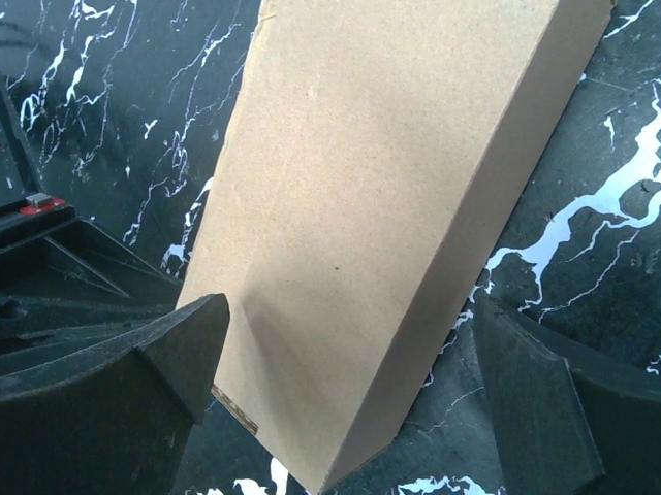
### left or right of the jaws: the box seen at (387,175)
right

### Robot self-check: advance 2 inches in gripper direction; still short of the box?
no

